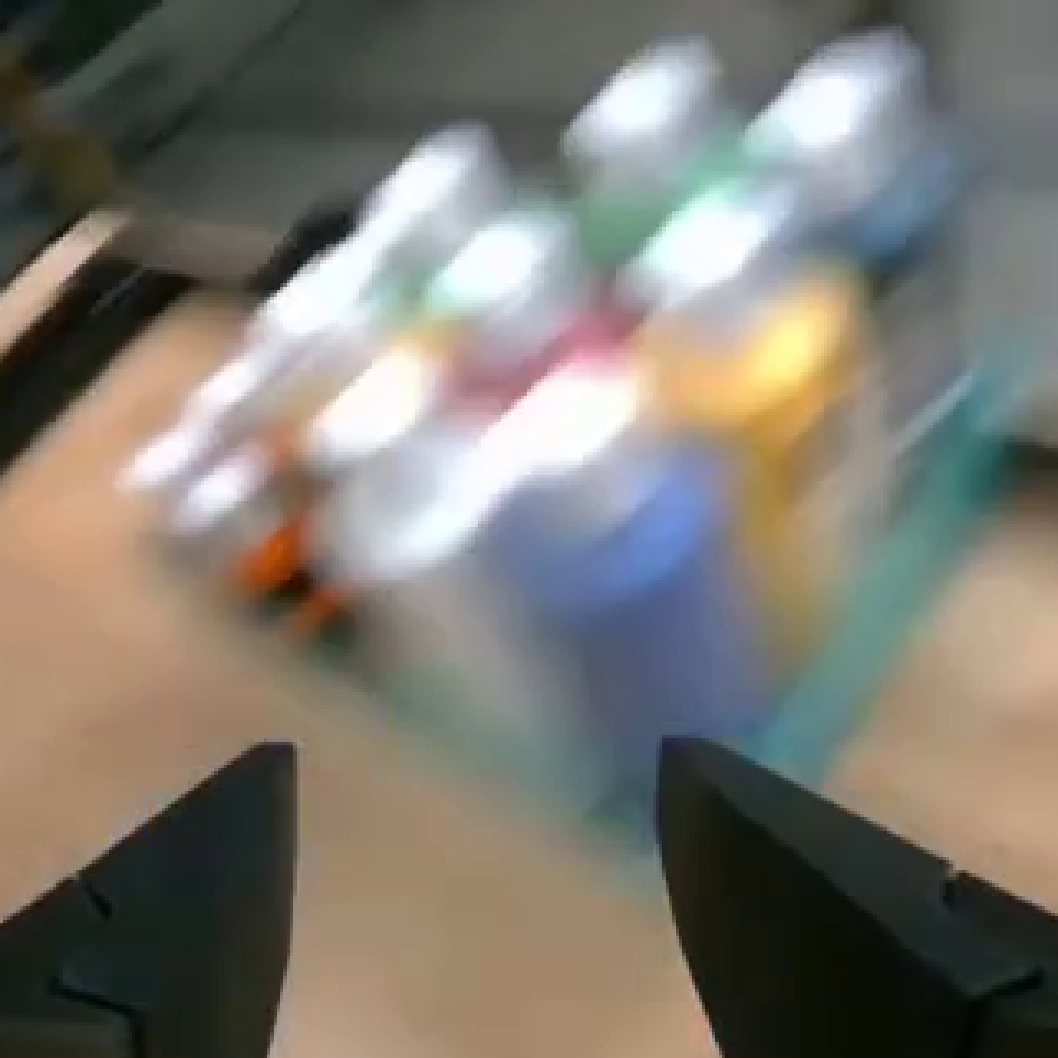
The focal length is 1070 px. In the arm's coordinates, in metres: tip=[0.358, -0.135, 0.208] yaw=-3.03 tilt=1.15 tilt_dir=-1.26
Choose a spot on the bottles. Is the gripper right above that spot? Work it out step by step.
Bottles: at (588, 433)
Going straight down, the gripper lands: below the picture
Error right in the picture ≈ 0.008 m
Error up in the picture ≈ 0.107 m
Picture right, in the arm's axes = (cos(yaw), sin(yaw)) = (cos(-3.03), sin(-3.03)) = (-0.994, -0.111)
Picture up, in the arm's axes = (-sin(yaw), cos(yaw)) = (0.111, -0.994)
Move = error right × picture right + error up × picture up = 0.008 × (-0.994, -0.111) + 0.107 × (0.111, -0.994) = (0.004, -0.107) m
Target = tip + move = (0.358, -0.135) + (0.004, -0.107) = (0.362, -0.242) m
Length of the move = √(0.004² + (-0.107)²) = 0.107 m
Lined up (within 0.02 m)? 0.107 ≥ 0.02, so no
